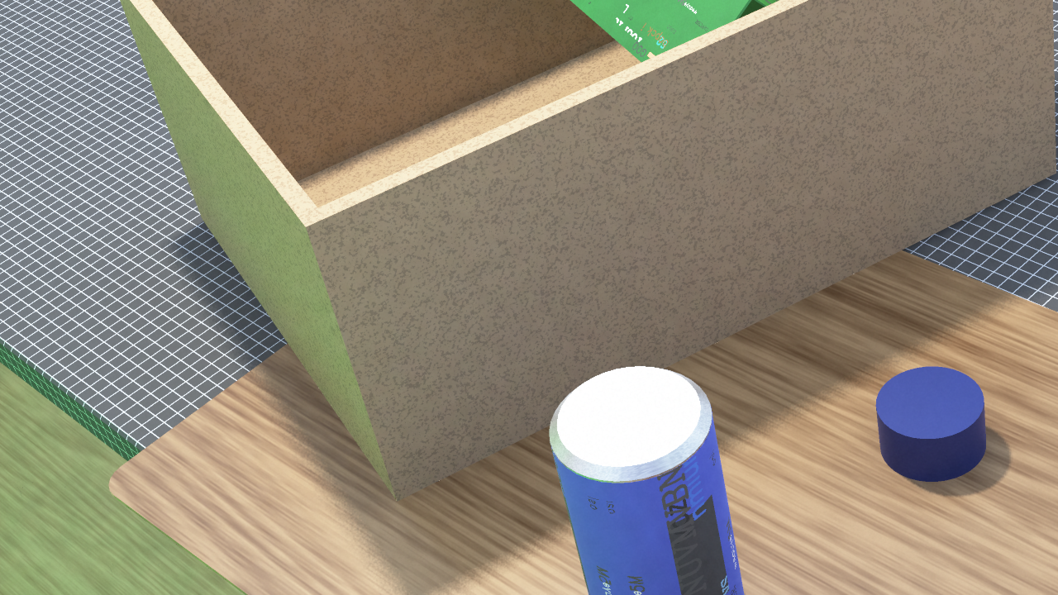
- closest to cam between the cylinder at pixel x=931, y=423 and the can at pixel x=645, y=486?
- the can
- Tell me how far into the scene pixel x=880, y=121 sits, measured from the camera.
- ~37 inches
- What is the distance between the camera and pixel x=495, y=202?
- ~33 inches
